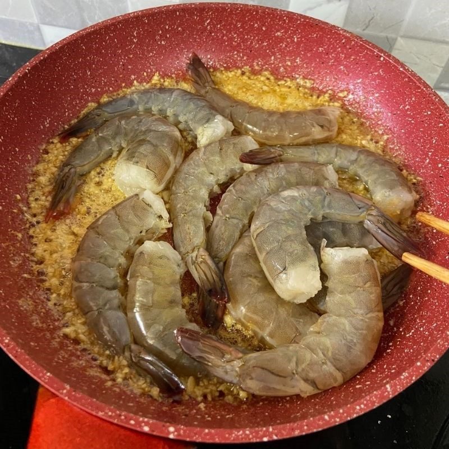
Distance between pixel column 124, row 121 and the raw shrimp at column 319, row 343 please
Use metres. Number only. 0.203
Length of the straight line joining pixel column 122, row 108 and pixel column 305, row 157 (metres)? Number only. 0.129
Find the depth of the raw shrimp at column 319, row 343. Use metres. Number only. 0.377
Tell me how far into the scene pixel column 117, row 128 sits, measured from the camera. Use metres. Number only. 0.480
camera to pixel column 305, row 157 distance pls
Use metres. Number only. 0.471
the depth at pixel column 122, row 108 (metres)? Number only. 0.496
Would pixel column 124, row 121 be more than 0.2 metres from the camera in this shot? yes
